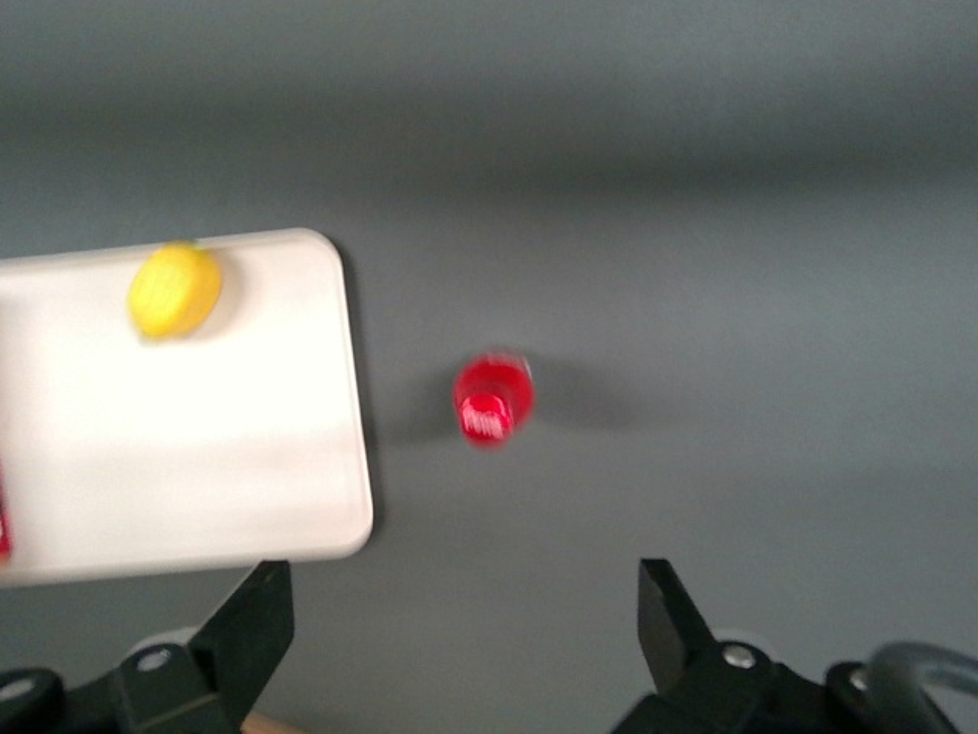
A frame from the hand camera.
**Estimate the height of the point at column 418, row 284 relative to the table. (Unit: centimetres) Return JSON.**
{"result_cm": 0.0}

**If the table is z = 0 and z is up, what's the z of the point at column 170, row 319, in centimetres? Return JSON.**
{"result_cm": 4.7}

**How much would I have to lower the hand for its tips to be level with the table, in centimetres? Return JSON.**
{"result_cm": 31.5}

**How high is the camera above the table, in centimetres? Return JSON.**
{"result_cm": 46.5}

